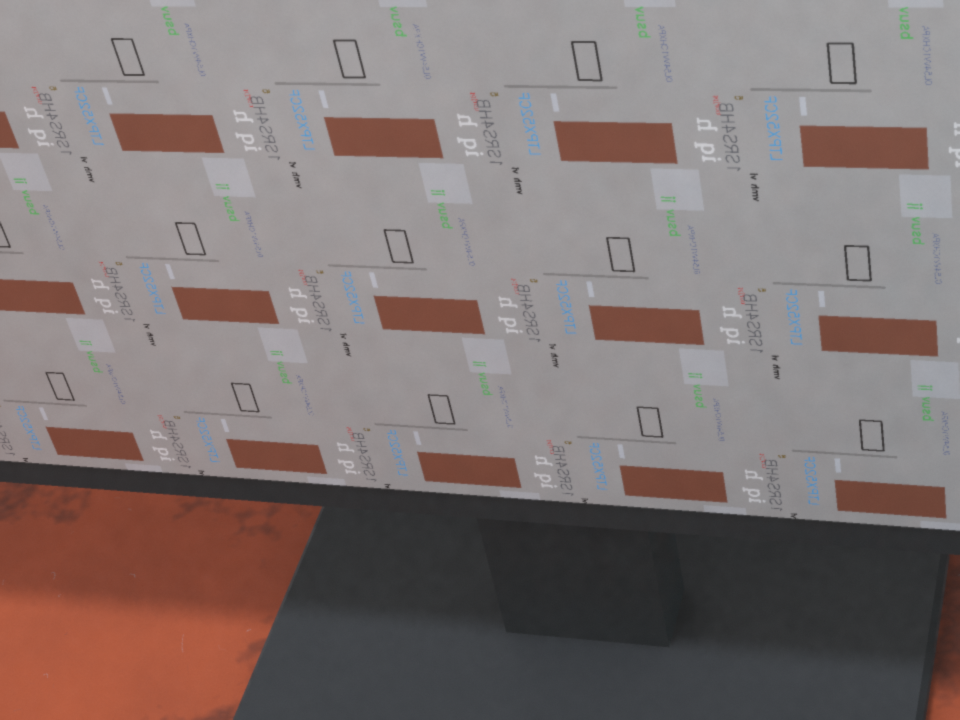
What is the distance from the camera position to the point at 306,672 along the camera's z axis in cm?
72.3

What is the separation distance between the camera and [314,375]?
64.2cm

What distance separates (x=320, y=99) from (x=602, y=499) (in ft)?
0.511

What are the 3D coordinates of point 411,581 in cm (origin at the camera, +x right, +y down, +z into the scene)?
(-2.3, 7.5, 74.4)

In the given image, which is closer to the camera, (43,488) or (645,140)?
(645,140)

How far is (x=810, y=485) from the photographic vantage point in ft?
2.032

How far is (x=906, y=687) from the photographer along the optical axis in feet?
2.215

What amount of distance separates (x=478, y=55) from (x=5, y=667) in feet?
1.081

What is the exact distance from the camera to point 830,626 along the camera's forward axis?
698 mm

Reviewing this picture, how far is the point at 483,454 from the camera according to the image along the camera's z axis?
647mm

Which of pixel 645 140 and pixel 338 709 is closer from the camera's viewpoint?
pixel 645 140

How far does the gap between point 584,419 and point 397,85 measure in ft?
0.399

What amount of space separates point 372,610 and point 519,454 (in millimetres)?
121

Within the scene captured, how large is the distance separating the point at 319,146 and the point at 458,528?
217mm

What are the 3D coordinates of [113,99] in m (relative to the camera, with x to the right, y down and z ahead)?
(-0.098, -0.070, 0.586)

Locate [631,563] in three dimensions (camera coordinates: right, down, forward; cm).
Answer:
(4.7, 6.3, 67.9)

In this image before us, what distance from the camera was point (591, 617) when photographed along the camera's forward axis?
70.3cm

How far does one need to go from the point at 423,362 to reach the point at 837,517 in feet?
0.415

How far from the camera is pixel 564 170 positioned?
0.562 m

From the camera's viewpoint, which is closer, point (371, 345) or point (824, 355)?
point (824, 355)

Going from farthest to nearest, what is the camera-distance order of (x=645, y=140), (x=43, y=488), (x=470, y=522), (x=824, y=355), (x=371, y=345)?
(x=43, y=488)
(x=470, y=522)
(x=371, y=345)
(x=824, y=355)
(x=645, y=140)

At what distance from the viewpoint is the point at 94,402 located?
0.677 metres

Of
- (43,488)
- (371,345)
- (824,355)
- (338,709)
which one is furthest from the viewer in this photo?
(43,488)
